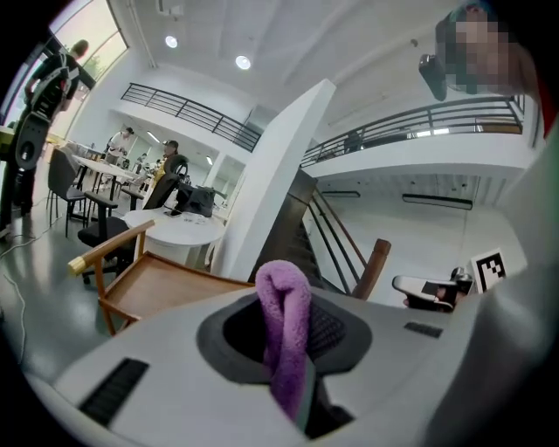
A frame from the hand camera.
<question>Estimate depth: the cloth at (284, 324).</question>
<answer>Roughly 0.079 m.</answer>
<question>From where this photo was taken, how far away is pixel (189, 192)?</question>
<answer>Somewhere near 0.883 m.</answer>
<question>depth from camera for the cart at (167, 284)</question>
<answer>0.306 m or so.</answer>
<question>Which is the closer of the two, pixel (364, 121) or pixel (277, 243)?</question>
<answer>I'd say pixel (277, 243).</answer>
